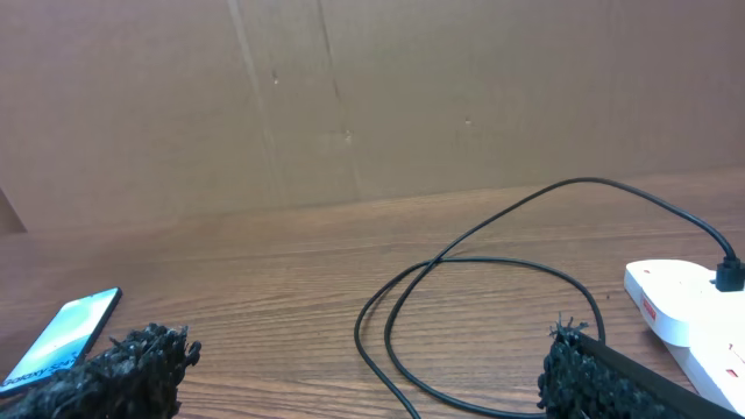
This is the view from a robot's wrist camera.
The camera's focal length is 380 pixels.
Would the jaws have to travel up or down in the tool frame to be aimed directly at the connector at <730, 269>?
down
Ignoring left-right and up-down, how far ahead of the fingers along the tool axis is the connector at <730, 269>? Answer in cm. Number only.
14.0
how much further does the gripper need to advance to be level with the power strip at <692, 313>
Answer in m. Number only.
0.133
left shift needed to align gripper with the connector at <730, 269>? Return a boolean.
false
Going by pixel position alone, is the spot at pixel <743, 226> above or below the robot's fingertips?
above
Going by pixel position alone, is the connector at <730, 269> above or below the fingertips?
above
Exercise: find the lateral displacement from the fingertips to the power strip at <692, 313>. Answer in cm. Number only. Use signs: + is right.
+22.1
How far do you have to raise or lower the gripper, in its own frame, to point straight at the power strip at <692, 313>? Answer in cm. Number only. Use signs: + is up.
-10.1
